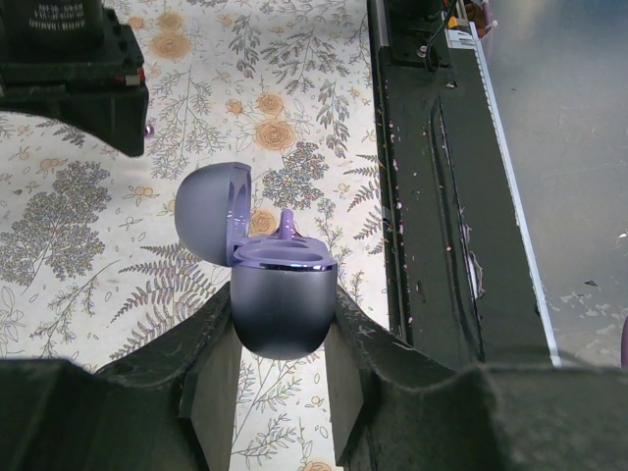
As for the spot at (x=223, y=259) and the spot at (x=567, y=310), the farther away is the spot at (x=567, y=310).
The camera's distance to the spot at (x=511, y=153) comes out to 46.4 cm.
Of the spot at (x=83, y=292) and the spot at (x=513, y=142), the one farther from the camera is the spot at (x=513, y=142).
